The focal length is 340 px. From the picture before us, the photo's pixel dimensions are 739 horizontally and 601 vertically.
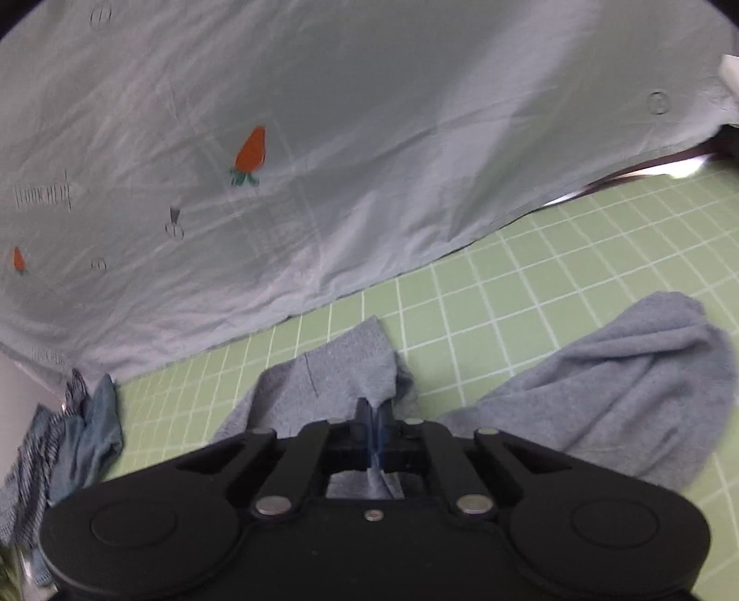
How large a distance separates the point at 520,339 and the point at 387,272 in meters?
0.165

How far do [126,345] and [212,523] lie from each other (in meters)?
0.619

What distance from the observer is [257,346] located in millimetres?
381

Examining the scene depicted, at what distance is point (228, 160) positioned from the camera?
29.5cm

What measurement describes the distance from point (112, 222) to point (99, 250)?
72mm

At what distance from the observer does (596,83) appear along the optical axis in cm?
22.1

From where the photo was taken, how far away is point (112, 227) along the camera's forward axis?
13.58 inches

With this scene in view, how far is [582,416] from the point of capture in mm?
156

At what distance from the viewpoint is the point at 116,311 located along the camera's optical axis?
1.526 feet

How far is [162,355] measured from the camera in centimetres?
47.1

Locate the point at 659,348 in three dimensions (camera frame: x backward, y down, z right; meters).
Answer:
(-0.141, 0.015, 0.153)

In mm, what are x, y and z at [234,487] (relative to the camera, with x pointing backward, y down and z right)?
(-61, 35, -30)

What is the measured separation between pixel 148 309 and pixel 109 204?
19.0 centimetres

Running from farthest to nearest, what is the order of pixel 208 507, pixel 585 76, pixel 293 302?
pixel 293 302
pixel 585 76
pixel 208 507

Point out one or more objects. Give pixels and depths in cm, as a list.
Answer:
- mat (554, 287): 25.4 cm
- gray zip hoodie (624, 393): 14.8 cm

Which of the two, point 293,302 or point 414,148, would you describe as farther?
point 293,302

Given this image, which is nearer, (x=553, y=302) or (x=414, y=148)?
(x=553, y=302)

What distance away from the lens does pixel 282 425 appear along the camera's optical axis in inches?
10.22
